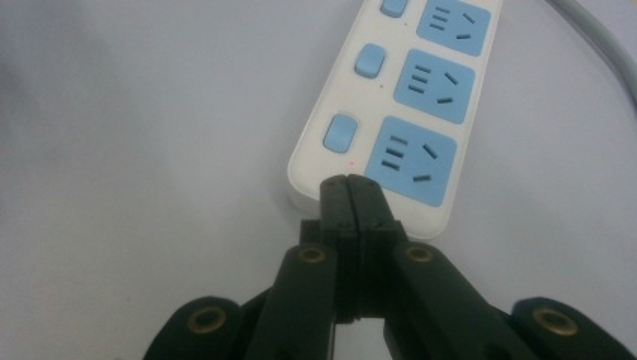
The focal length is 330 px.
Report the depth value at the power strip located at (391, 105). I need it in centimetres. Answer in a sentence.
It's roughly 15.1 cm from the lens.
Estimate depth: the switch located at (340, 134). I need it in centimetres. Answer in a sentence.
Its depth is about 14.4 cm.
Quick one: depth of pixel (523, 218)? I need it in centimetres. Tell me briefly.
Somewhere near 16.9 cm.
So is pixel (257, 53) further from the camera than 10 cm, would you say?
Yes.
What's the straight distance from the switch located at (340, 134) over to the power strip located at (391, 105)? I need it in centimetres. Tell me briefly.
Around 2.9 cm.
